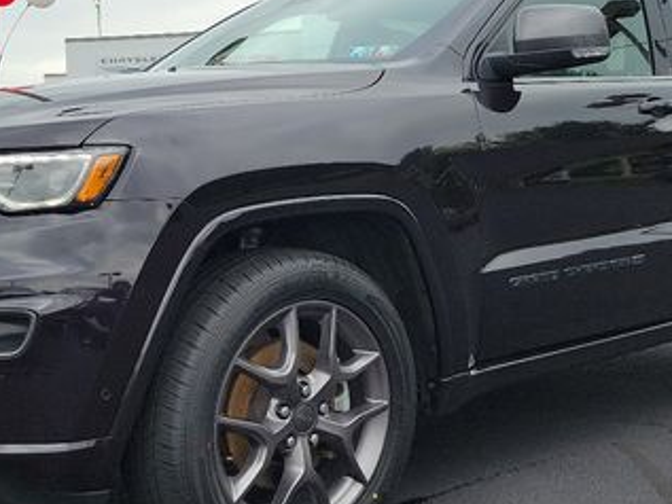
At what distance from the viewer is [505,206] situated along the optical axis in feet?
10.0

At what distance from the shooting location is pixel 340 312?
2689mm

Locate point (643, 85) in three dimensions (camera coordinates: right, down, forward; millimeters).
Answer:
(1045, -567, 3630)

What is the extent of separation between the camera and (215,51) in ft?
12.2

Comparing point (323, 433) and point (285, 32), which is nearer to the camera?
point (323, 433)

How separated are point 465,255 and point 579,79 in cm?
85

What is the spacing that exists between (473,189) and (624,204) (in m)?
0.74

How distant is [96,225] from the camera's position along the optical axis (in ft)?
7.38

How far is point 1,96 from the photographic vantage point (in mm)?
2658

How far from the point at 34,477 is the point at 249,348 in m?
0.59

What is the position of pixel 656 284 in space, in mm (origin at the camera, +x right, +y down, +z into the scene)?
(1086, 112, 3620)

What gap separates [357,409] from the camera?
9.16 feet

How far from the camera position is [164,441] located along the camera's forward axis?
236 centimetres

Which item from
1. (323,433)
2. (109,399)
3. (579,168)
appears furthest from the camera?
(579,168)

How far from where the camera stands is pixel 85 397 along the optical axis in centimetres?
224

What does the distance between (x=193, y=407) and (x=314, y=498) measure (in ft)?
1.63

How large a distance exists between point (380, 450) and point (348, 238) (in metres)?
0.58

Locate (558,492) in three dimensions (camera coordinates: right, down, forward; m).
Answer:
(0.70, 0.76, 3.35)

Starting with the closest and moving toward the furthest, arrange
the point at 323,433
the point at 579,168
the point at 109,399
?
the point at 109,399 < the point at 323,433 < the point at 579,168

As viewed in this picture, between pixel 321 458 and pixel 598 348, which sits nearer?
pixel 321 458

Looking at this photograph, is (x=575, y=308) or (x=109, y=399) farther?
(x=575, y=308)

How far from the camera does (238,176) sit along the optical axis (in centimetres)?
245

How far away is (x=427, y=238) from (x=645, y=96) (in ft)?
3.94
